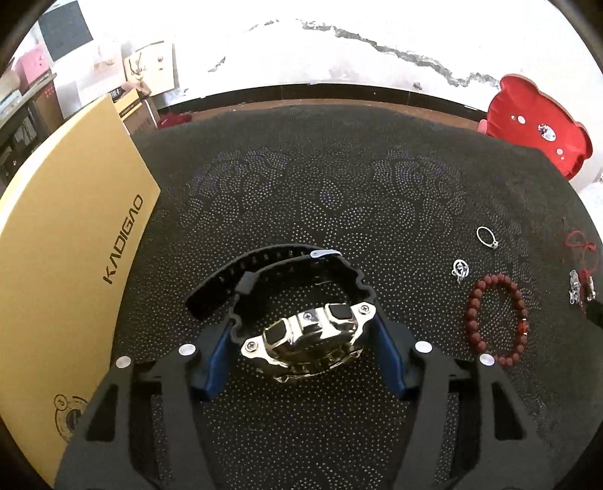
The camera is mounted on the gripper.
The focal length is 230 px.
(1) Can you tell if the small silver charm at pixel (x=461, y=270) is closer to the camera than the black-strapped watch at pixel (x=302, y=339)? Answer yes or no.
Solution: No.
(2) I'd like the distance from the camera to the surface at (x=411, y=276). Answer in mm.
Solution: It's roughly 132 millimeters from the lens.
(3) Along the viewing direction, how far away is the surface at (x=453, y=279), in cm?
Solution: Roughly 12.9 centimeters.
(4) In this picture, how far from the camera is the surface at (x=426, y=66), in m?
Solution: Somewhere near 0.939 meters.
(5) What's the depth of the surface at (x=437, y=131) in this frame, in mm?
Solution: Close to 227 millimeters.
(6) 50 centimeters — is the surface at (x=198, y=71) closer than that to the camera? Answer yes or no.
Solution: No.
